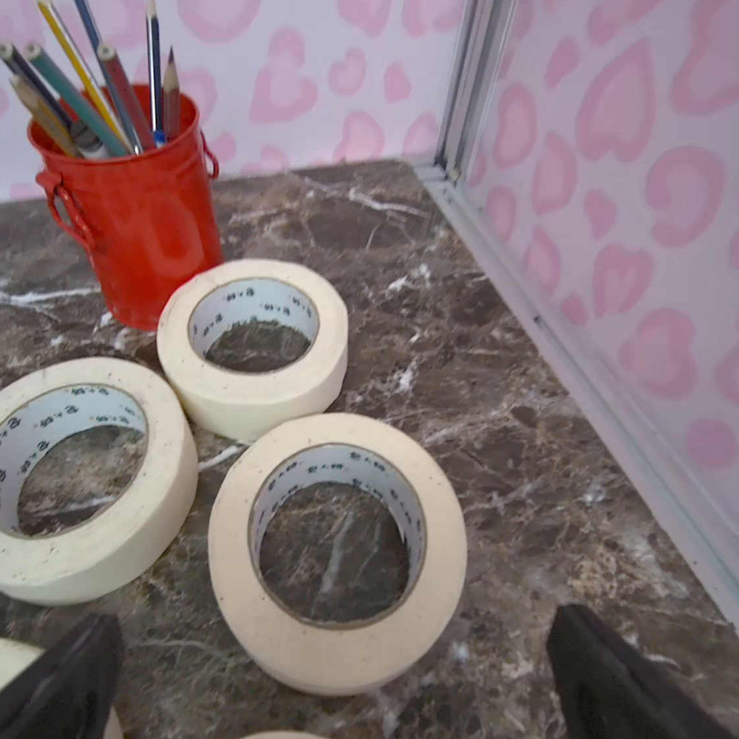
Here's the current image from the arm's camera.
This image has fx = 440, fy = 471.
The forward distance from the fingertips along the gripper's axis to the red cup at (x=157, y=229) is 21 centimeters.
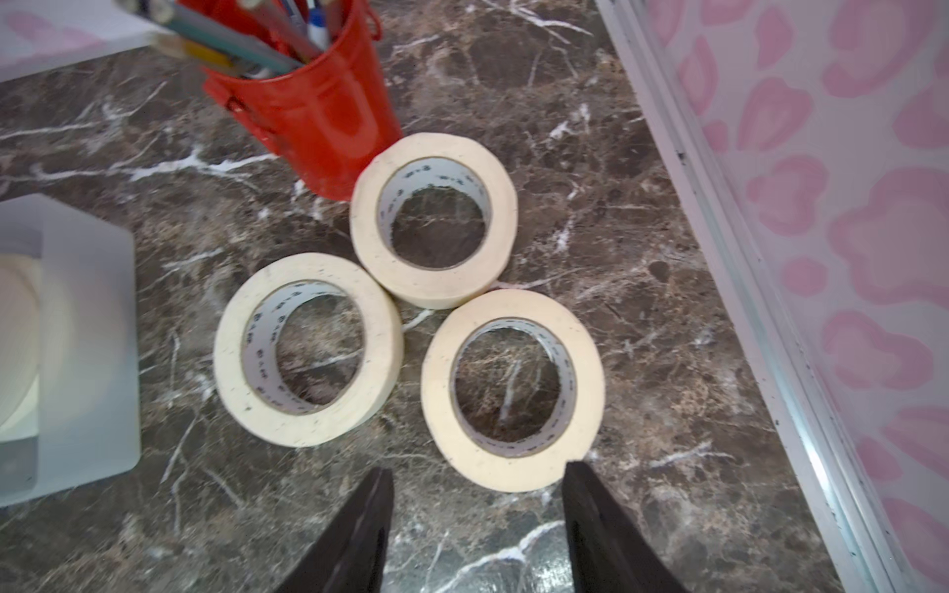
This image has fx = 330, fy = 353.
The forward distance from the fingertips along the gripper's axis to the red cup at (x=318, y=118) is 15 centimeters.
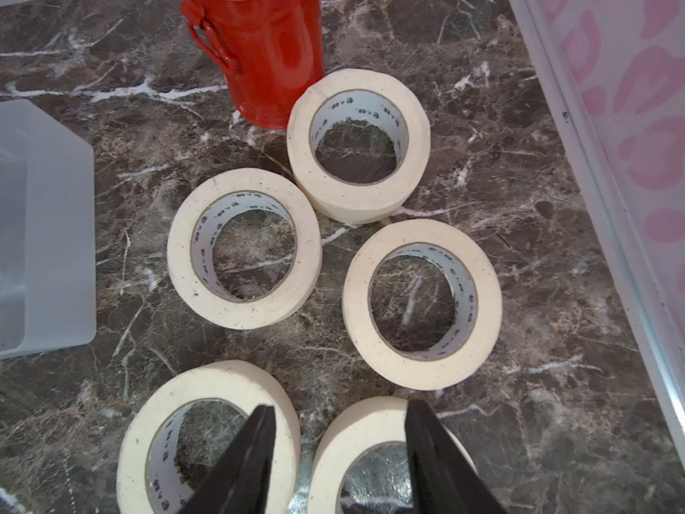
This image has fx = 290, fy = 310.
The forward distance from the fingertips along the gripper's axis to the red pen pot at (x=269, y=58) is 17 centimeters.
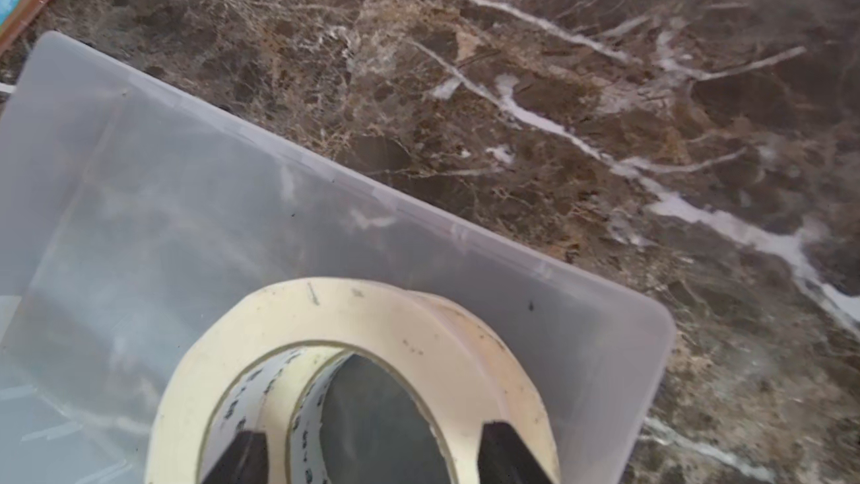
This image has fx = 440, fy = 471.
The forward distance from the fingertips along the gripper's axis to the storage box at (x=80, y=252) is 15 centimeters.
